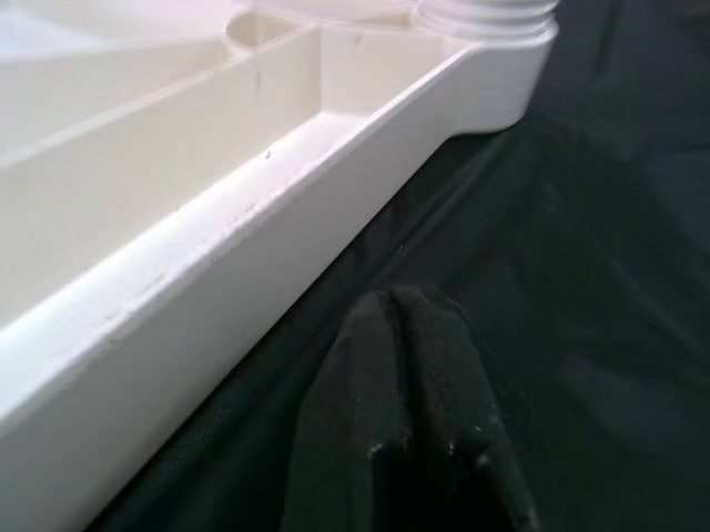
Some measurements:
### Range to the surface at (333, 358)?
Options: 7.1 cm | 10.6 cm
7.1 cm

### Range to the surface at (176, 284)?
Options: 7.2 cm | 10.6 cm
7.2 cm

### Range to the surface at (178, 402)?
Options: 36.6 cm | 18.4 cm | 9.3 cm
9.3 cm

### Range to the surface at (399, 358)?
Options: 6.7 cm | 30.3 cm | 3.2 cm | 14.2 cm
6.7 cm

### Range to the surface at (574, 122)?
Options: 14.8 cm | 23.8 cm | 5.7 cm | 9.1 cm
23.8 cm

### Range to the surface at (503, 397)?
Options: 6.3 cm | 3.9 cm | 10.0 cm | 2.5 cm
6.3 cm

